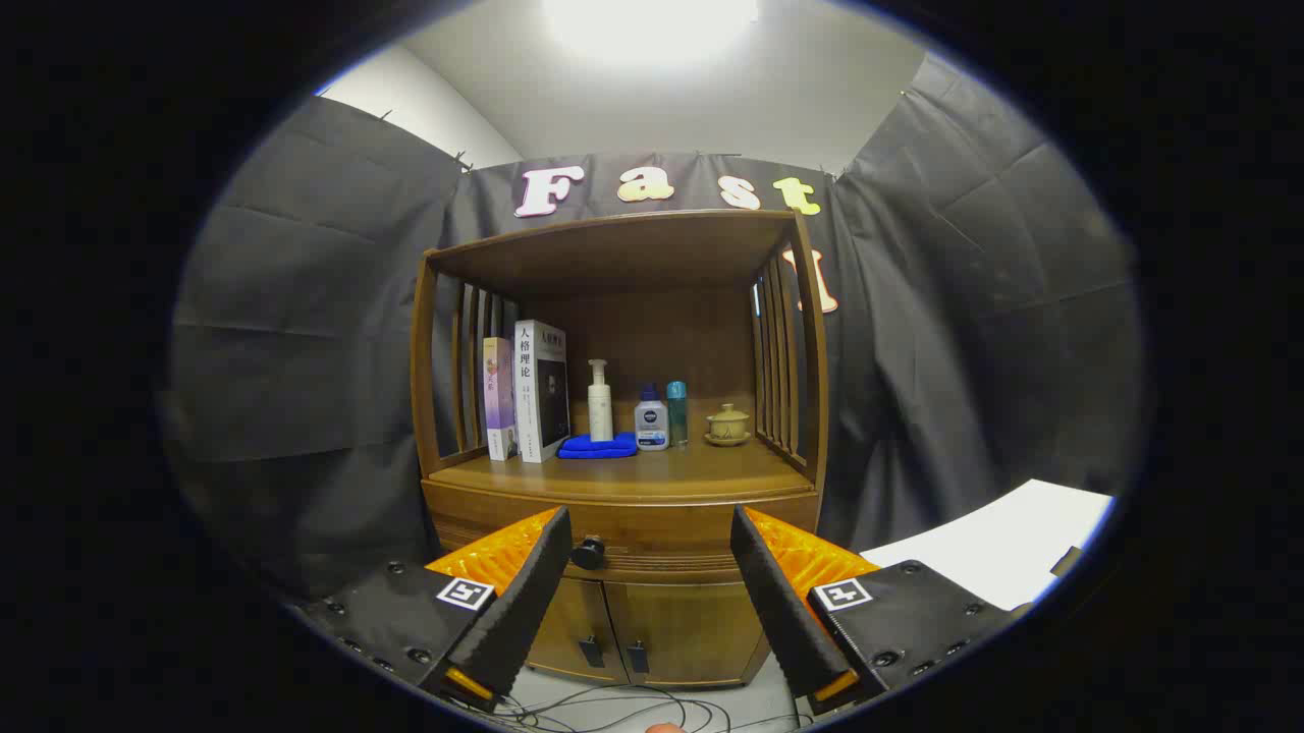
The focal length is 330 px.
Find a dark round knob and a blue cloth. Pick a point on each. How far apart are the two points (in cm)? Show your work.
Dark round knob: pixel (586, 556), depth ≈ 31.9 cm
Blue cloth: pixel (582, 446), depth ≈ 55.0 cm
Gap across the image ≈ 10.9 cm
Depth gap = 55.0 - 31.9 = 23.1 cm
Total distance = sqrt(gap across the image^2 + depth gap^2) = sqrt(10.9^2 + 23.1^2) = 25.5 cm
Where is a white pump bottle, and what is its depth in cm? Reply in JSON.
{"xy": [599, 390], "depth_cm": 61.9}
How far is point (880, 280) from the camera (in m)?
1.008
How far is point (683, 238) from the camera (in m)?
0.441
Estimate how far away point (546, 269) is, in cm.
52.6
